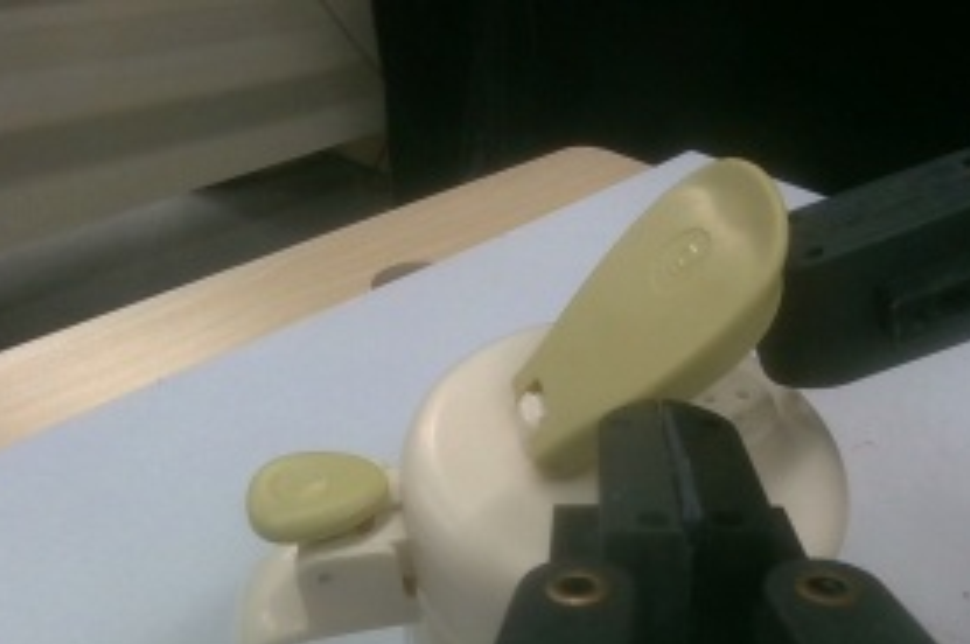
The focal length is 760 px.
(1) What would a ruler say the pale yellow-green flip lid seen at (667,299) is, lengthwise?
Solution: 5.2 cm
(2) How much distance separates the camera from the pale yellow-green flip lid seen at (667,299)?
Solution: 10.3 cm
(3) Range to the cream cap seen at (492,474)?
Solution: 10.8 cm
